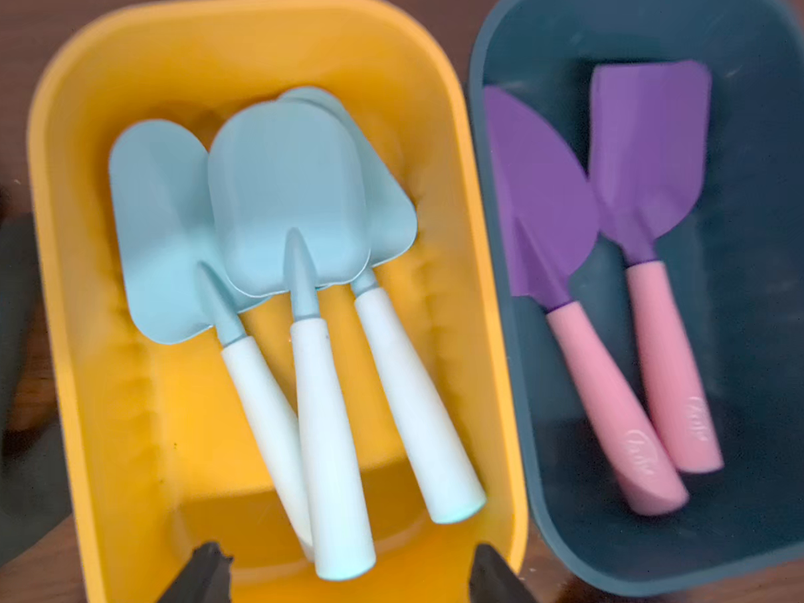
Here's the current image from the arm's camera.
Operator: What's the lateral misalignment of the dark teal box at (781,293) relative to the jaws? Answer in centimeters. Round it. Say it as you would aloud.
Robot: right twenty-three centimetres
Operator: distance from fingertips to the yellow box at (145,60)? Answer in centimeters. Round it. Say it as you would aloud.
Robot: eighteen centimetres
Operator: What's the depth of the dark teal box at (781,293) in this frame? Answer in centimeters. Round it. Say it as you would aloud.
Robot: twenty-three centimetres
